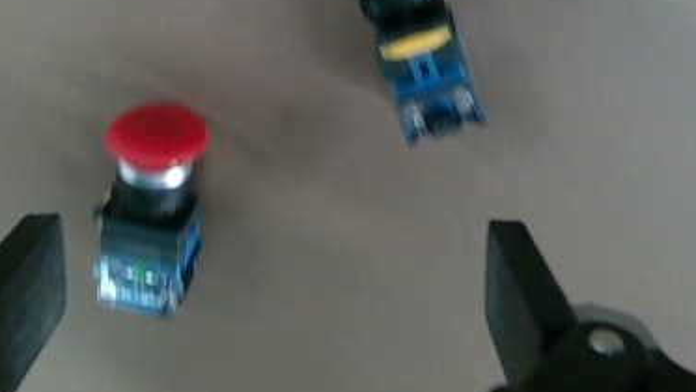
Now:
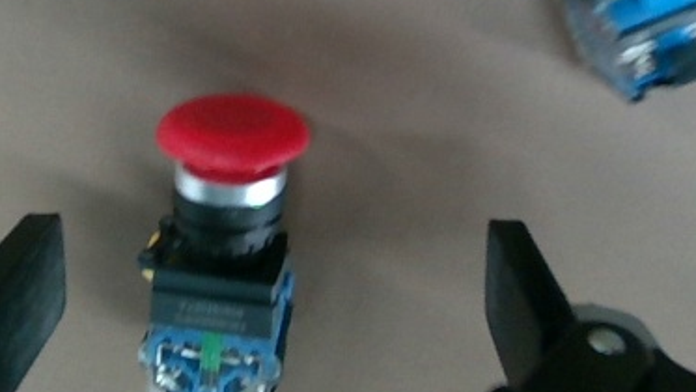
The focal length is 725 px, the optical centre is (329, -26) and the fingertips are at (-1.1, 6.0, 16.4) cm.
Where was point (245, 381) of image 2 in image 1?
[161, 292]
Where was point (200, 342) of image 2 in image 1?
[133, 267]
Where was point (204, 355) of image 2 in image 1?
[135, 274]
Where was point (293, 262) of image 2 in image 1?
[197, 214]
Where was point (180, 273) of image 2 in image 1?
[120, 222]
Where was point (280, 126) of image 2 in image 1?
[188, 132]
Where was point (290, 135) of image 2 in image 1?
[194, 138]
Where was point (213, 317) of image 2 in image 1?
[141, 252]
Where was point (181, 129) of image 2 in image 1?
[121, 135]
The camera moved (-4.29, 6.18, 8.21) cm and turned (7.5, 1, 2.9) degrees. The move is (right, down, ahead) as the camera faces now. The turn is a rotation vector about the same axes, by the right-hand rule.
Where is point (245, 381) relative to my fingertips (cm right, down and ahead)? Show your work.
Match in image 1: (161, 292)
Lens distortion: small
Without the rotation = (161, 292) rotated by (-7.5, -1, -2.9) degrees = (155, 424)
Parallax in x = 155 − 245 = -90 px
Pixels from centre = 155 − 329 = -174 px
Depth = (focal length × move right − pixels from centre × move ahead) ÷ parallax = (725 × (-4.29) − (-174) × 8.21) ÷ (-90) = (-3110.25 − (-1428.54)) ÷ (-90) = -1681.71 ÷ (-90) = 18.7 cm
Right of the camera = (x − centre x) × depth ÷ focal length = (245 − 329) × 18.7 ÷ 725 = -2.2 cm
Down from the camera = (y − centre y) × depth ÷ focal length = (381 − (-26)) × 18.7 ÷ 725 = 10.5 cm
From the fingertips = (right, down, depth) − fingertips = (-2.2, 10.5, 18.7) − (-1.1, 6.0, 16.4) = (-1.1, 4.5, 2.3) cm
Would the fingertips close on that exact spot? no
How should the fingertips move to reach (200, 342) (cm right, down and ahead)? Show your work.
Match in image 1: (133, 267)
Lens distortion: small
Without the rotation = (133, 267) rotated by (-7.5, -1, -2.9) degrees = (125, 397)
Parallax in x = 125 − 200 = -75 px
Pixels from centre = 125 − 329 = -204 px
Depth = (focal length × move right − pixels from centre × move ahead) ÷ parallax = (725 × (-4.29) − (-204) × 8.21) ÷ (-75) = (-3110.25 − (-1674.84)) ÷ (-75) = -1435.41 ÷ (-75) = 19.1 cm
Right of the camera = (x − centre x) × depth ÷ focal length = (200 − 329) × 19.1 ÷ 725 = -3.4 cm
Down from the camera = (y − centre y) × depth ÷ focal length = (342 − (-26)) × 19.1 ÷ 725 = 9.7 cm
From the fingertips = (right, down, depth) − fingertips = (-3.4, 9.7, 19.1) − (-1.1, 6.0, 16.4) = (-2.3, 3.7, 2.7) cm
Would the fingertips close on that exact spot? no
